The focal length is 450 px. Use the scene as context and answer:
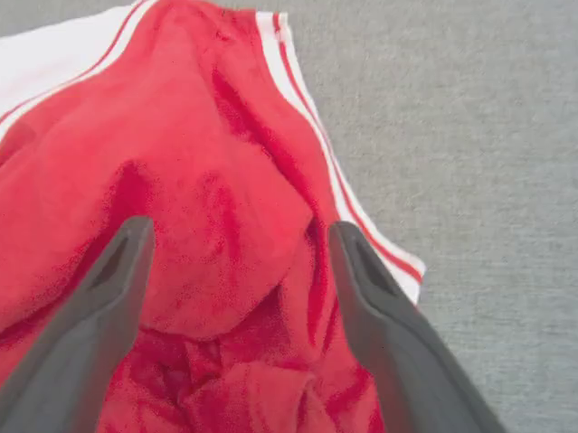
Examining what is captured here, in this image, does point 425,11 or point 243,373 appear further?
point 425,11

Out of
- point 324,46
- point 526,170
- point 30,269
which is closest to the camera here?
point 30,269

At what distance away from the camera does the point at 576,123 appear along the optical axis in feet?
0.659

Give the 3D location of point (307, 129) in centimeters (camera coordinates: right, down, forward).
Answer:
(0.8, -3.8, 19.5)

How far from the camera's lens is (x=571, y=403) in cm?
16.0

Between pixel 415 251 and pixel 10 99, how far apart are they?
8.96 inches

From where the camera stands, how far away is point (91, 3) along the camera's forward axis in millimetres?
278

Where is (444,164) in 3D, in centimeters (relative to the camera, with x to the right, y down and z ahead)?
(6.5, -2.2, 19.7)

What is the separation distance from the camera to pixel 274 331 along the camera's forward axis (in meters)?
0.153

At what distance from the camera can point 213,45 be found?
22.5cm

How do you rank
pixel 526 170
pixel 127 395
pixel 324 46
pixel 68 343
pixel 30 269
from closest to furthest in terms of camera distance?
1. pixel 68 343
2. pixel 30 269
3. pixel 127 395
4. pixel 526 170
5. pixel 324 46

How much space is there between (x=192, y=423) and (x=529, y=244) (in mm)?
138

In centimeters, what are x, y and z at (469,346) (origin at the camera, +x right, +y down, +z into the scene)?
(6.2, 4.5, 16.8)

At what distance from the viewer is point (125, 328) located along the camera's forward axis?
8.3 centimetres

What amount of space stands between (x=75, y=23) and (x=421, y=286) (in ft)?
0.844

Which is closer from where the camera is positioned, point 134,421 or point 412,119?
point 134,421

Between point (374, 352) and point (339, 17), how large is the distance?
208 mm

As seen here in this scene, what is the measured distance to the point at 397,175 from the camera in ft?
0.645

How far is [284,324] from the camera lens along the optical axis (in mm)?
150

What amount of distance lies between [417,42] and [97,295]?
0.678 feet

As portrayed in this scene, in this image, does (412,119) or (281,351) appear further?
(412,119)

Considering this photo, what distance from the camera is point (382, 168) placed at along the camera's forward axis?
199 millimetres
